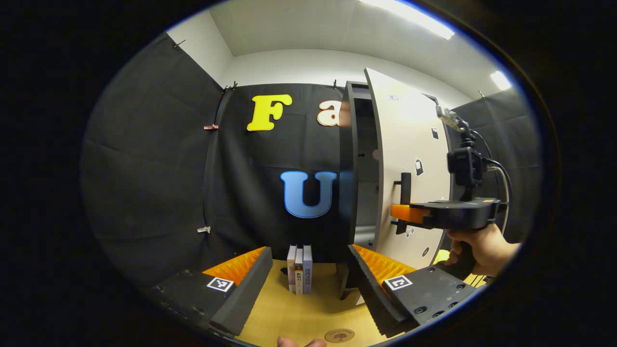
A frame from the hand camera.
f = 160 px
[request] Estimate the real-world distance between the point at column 303, row 111 and the point at column 179, row 139. Tell me briefly.
[reply] 76.7cm or so.
[request] Estimate the real-world distance between the point at column 355, row 199 and the point at column 230, row 180. Tell me briefly.
[reply] 74.3cm or so.
[request] Estimate the real-world distance between the point at column 292, row 157 and the point at column 214, row 246. Tell me briefly.
[reply] 84.8cm or so.
[request] Is the point at column 355, row 199 more distant from the camera than 80cm?
[reply] nope
[request] When you look at this picture and think about how far things are from the camera, which would you say is nearer, the point at column 303, row 111 or the point at column 179, row 139? Answer in a sentence.
[reply] Pretty sure it's the point at column 179, row 139.
[request] What depth does the camera see the point at column 214, row 246 at? Answer in a sentence.
[reply] It's roughly 78.3cm from the lens.
[request] Give me the depth of the point at column 264, row 241. Answer in a sentence.
[reply] That's 85.9cm.
